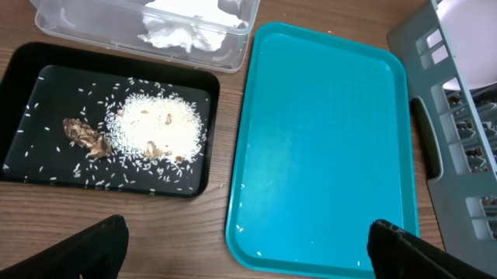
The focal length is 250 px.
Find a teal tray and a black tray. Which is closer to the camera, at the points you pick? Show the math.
Teal tray: pixel (323, 170), depth ≈ 40.5 cm
Black tray: pixel (71, 69), depth ≈ 36.7 cm
Compare the depths: 36.7 < 40.5
Answer: black tray
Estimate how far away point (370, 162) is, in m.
0.427
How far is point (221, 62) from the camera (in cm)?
42.0
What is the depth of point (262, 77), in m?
0.433
